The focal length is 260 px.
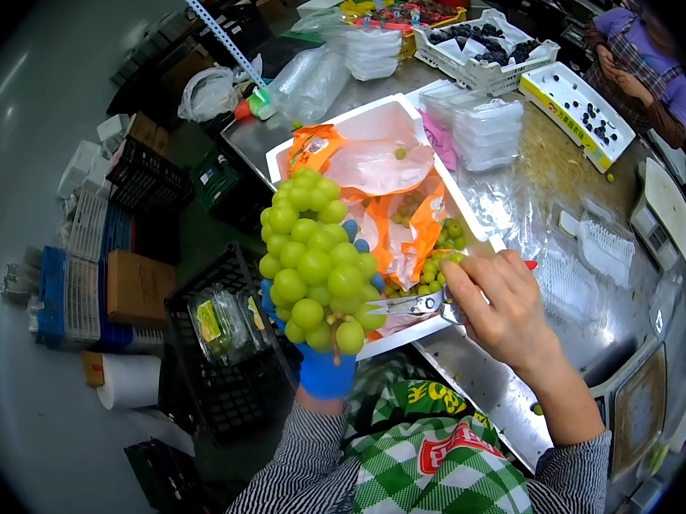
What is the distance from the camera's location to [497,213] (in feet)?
1.814

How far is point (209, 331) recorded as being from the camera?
645 mm

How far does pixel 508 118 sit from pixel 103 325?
241.2 centimetres

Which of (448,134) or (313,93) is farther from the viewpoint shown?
(313,93)

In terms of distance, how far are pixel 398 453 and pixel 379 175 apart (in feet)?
1.853

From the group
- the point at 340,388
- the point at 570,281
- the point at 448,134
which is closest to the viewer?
the point at 340,388

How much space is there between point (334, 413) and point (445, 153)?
0.634 metres

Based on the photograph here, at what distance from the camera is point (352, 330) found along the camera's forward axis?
0.663 ft

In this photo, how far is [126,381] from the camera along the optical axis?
127.2 cm

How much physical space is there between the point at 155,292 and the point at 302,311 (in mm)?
2160

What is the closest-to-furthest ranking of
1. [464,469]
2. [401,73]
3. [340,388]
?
[464,469]
[340,388]
[401,73]

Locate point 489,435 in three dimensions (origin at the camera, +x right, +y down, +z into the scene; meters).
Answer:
(0.236, 0.284, 0.297)

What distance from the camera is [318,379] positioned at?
28.2cm

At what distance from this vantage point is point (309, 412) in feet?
0.903

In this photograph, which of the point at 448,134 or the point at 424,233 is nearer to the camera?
the point at 424,233

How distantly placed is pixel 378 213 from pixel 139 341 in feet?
7.213

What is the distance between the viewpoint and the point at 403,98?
509 mm

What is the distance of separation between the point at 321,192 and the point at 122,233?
8.633ft

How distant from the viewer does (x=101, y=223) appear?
155.2 centimetres

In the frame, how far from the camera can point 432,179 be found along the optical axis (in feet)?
1.780

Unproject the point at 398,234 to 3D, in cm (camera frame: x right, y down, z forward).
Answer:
(12.3, -5.1, 57.4)

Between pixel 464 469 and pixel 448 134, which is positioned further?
pixel 448 134

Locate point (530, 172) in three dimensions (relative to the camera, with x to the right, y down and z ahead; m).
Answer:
(0.508, -0.229, 0.550)
